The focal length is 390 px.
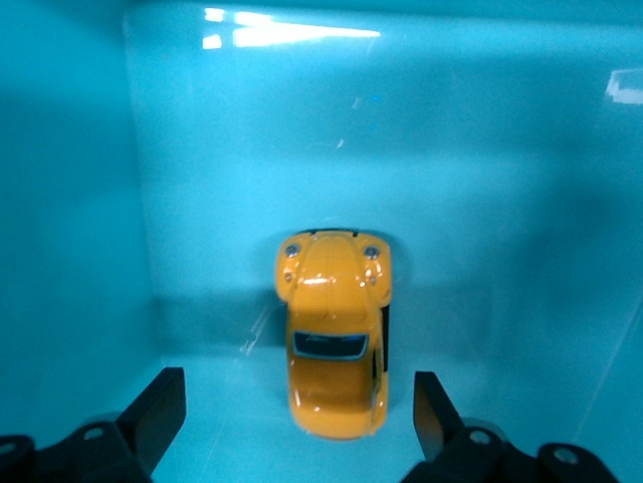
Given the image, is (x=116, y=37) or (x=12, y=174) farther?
(x=116, y=37)

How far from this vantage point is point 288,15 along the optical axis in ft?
0.458

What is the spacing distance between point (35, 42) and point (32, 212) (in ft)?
0.168

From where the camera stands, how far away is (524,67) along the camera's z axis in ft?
0.450

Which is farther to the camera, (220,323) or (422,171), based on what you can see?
(220,323)

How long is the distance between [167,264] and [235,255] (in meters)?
0.034

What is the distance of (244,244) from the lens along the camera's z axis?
178 millimetres

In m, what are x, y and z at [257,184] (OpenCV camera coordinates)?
(-0.029, -0.026, 0.166)

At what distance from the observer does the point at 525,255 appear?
16.3 centimetres

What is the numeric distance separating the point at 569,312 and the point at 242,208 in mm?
151

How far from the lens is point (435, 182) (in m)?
0.157

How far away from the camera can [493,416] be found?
0.198 meters

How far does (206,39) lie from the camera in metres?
0.146

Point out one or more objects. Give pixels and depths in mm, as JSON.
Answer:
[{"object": "bin wall", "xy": [402, 121], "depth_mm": 149}, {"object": "car", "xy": [335, 333], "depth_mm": 155}]

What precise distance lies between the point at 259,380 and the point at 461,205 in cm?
13.6

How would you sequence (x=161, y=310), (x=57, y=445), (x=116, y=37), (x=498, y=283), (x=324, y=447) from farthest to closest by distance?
(x=324, y=447) → (x=161, y=310) → (x=498, y=283) → (x=116, y=37) → (x=57, y=445)

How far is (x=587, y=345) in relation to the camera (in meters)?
0.175

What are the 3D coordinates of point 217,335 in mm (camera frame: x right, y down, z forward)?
(-55, 46, 199)
